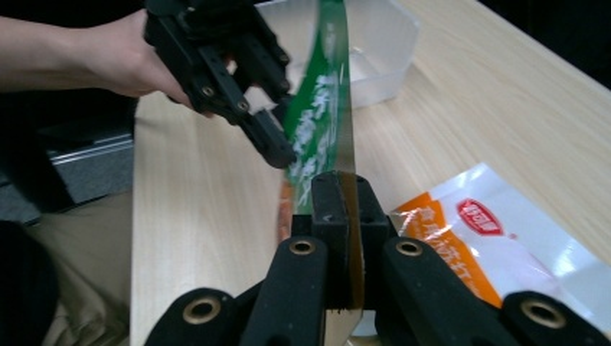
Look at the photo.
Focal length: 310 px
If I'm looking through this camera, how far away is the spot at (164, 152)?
0.372 m.

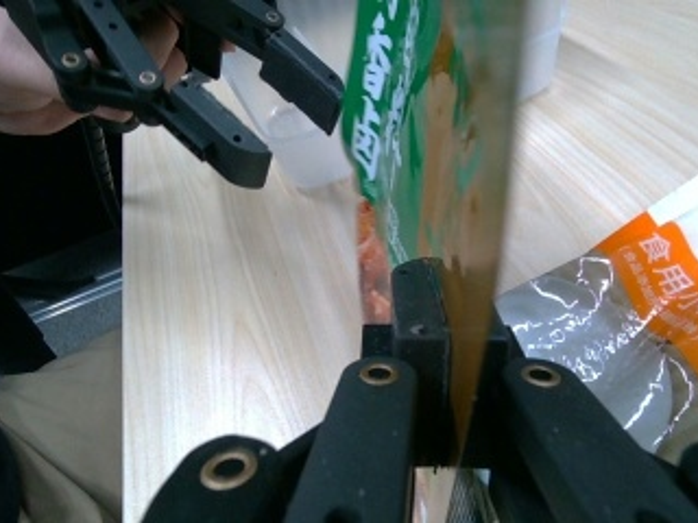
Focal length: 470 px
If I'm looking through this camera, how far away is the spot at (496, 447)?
0.074 m.

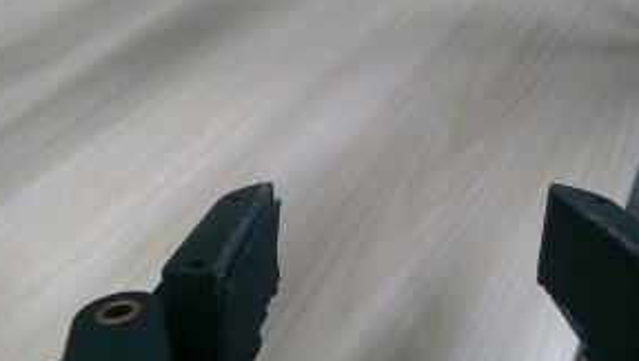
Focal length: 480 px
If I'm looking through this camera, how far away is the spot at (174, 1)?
0.247 m.

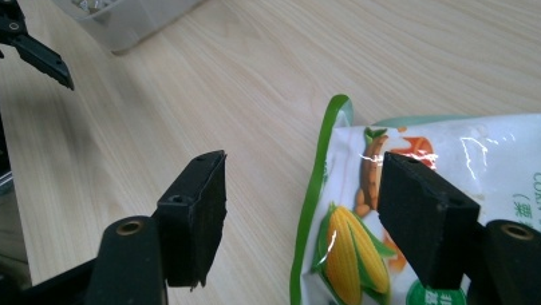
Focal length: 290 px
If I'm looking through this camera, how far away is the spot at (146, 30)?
0.313 m.

